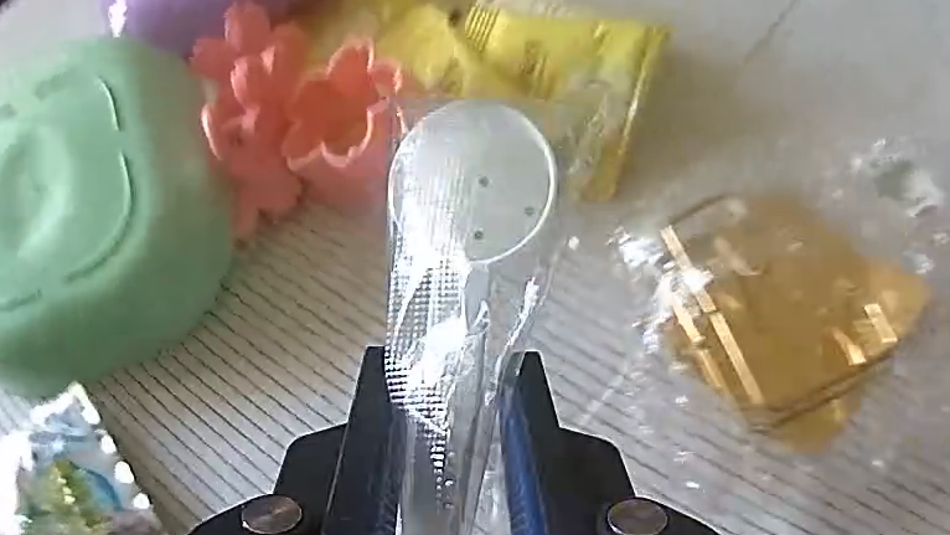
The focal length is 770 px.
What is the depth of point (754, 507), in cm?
17.8
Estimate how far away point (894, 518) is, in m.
0.167
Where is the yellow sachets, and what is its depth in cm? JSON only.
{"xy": [566, 63], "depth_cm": 24.7}
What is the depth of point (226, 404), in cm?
22.2
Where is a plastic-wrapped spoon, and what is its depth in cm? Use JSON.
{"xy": [466, 212], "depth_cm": 13.9}
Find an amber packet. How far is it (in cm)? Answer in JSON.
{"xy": [789, 312], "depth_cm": 20.5}
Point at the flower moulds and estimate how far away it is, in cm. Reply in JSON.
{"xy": [299, 113], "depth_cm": 25.1}
